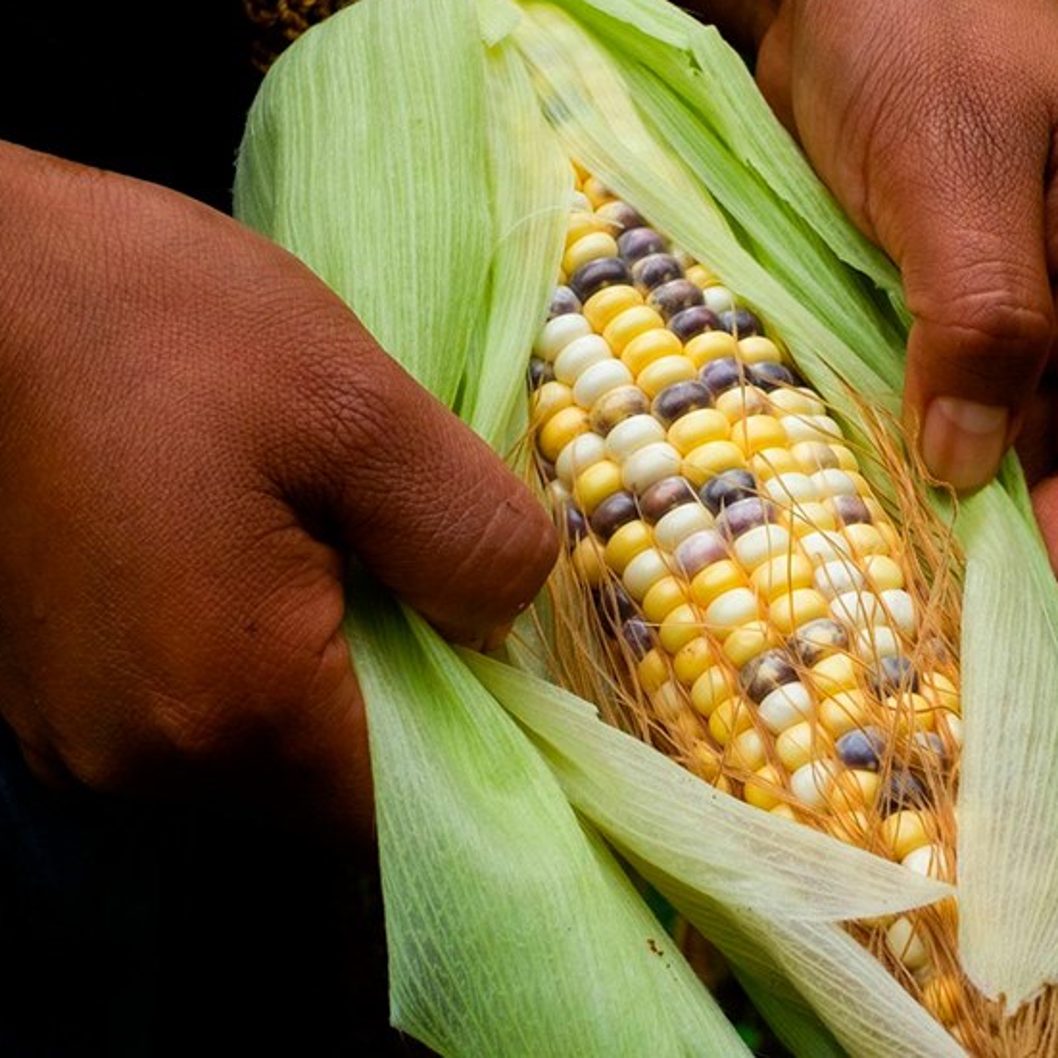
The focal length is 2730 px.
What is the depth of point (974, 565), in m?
0.480
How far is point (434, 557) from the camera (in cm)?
43.3
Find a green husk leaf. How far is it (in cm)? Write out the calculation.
Position in the image: (699, 815)
Opposite edges: (465, 657), (924, 905)
Span in the image = √((924 − 465)² + (905 − 657)²) = 522 px
True span ≈ 8.5 cm
Depth = focal length × true span ÷ span in the image = 2730 × 8.5 ÷ 522 = 44.5 cm
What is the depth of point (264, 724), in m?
0.428
